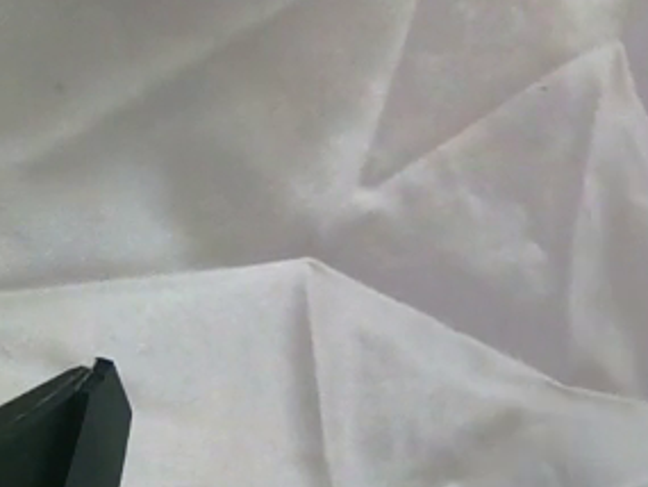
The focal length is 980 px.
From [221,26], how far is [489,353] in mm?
113

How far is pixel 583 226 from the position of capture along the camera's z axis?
0.26 meters

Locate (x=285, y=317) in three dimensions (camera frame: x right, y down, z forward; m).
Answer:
(-0.009, 0.017, 0.233)

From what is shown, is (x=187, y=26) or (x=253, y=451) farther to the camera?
(x=253, y=451)

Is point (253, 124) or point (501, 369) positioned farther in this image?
point (501, 369)

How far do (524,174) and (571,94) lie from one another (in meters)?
0.02

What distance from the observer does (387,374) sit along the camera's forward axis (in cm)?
24.9

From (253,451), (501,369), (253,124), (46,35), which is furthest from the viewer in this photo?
(501,369)

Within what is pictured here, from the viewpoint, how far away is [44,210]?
20.4 cm

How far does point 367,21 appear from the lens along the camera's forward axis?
0.717 feet

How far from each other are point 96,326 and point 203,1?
73mm

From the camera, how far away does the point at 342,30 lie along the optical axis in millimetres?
217

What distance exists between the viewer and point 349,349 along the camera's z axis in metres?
0.24

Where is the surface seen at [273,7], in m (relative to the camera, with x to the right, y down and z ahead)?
(-0.010, -0.050, 0.210)

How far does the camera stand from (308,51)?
215 millimetres

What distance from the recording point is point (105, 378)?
0.15 metres

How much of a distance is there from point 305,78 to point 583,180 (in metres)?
0.09

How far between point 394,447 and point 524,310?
1.98 inches

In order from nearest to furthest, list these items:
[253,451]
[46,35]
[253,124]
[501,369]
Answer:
[46,35], [253,124], [253,451], [501,369]

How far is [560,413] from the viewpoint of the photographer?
27.7cm

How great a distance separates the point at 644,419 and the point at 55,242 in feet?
0.60

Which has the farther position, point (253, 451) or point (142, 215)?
point (253, 451)

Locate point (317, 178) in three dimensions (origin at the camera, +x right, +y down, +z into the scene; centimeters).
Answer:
(-0.1, -1.5, 22.5)
